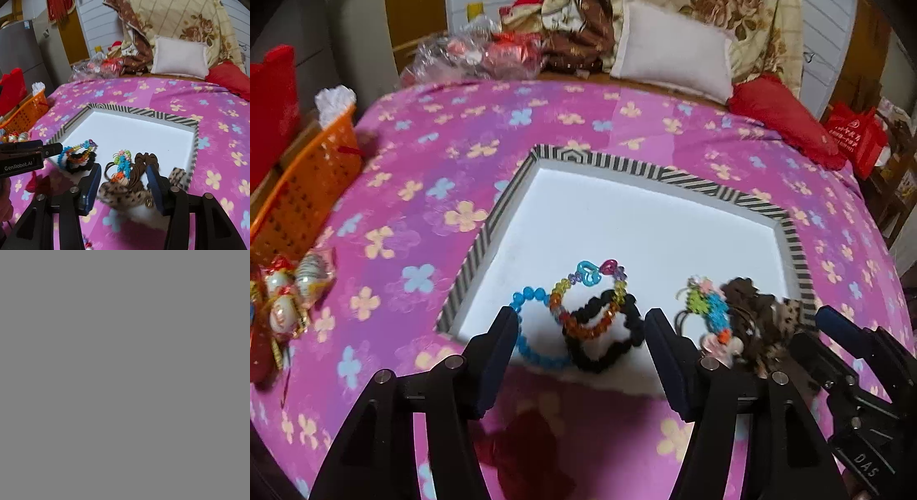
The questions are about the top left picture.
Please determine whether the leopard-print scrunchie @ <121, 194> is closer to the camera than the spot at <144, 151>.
yes

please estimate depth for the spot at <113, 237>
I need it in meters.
~0.118 meters

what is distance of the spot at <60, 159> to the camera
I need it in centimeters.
~25.2 centimeters

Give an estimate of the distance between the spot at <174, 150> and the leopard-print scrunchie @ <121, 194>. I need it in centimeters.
~14.4 centimeters

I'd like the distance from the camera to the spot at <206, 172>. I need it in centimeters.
~17.2 centimeters

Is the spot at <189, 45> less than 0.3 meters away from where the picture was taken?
no

